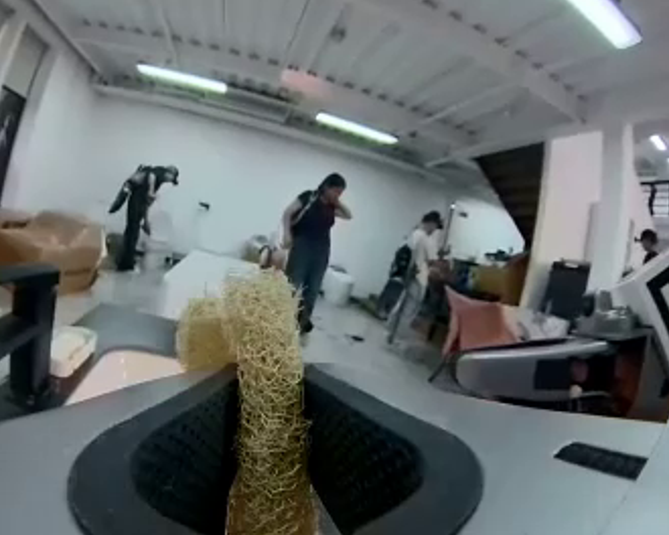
**Tell me which of point (355, 53) and point (507, 146) is more distant from the lens.**
Point (507, 146).

**Is the distance from the camera to point (201, 258) greater than the distance to point (477, 223)?**
No.

**How far is point (177, 100) from me, looking through this camera?**
Approximately 3.80 meters.

**So how far is point (205, 45) from point (355, 53)?**
Approximately 1.80 meters.

**Tell me how far it is between point (177, 100) and point (453, 53).**
Approximately 3.83 meters.

**Depth reading at point (205, 45)?**
Approximately 2.83 meters.

**Report the depth value at point (453, 53).**
Approximately 2.53 meters.

